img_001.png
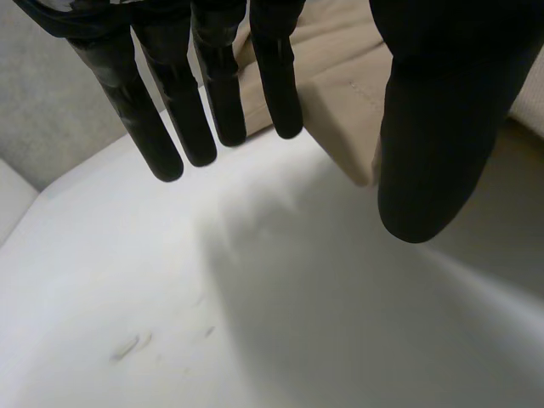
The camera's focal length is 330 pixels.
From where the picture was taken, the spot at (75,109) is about 62 cm away.
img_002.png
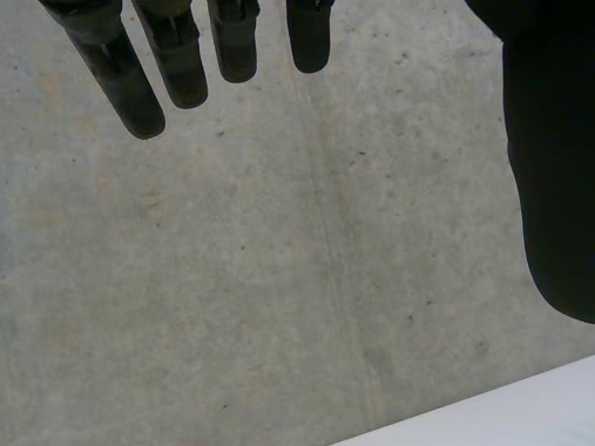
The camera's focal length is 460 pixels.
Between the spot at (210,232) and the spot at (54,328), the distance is 24 cm.
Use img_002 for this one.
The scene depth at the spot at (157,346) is 65 cm.
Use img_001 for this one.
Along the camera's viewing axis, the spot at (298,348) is 13 cm out.
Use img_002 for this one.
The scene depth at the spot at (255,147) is 70 cm.
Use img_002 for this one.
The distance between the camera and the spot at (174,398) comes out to 65 cm.
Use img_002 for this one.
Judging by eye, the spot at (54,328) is 63 cm from the camera.
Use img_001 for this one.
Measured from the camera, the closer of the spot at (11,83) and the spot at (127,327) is the spot at (127,327).
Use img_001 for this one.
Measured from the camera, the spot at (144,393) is 15 cm away.
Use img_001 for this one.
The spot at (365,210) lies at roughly 17 cm from the camera.
